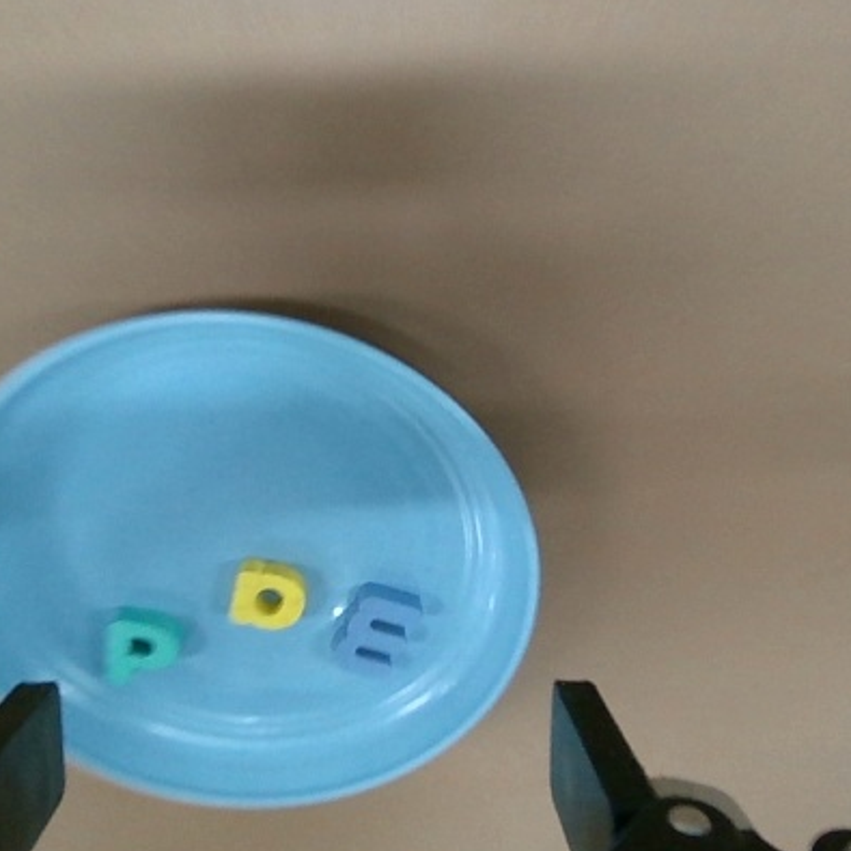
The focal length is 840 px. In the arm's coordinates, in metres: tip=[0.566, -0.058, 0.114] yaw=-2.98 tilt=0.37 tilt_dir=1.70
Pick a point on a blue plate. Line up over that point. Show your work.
Blue plate: at (166, 466)
Where the gripper would land: (332, 417)
Error right in the image ≈ -0.056 m
Error up in the image ≈ -0.018 m
Image right, in the arm's axes = (cos(yaw), sin(yaw)) = (cos(-2.98), sin(-2.98)) = (-0.987, -0.161)
Image up, in the arm's axes = (-sin(yaw), cos(yaw)) = (0.161, -0.987)
Move = error right × image right + error up × image up = -0.056 × (-0.987, -0.161) + (-0.018) × (0.161, -0.987) = (0.052, 0.027) m
Goal = tip + move = (0.566, -0.058) + (0.052, 0.027) = (0.618, -0.031) m
Distance to move = √(0.052² + 0.027²) = 0.059 m
Lined up before moving (within 0.02 m)? 0.059 ≥ 0.02, so no
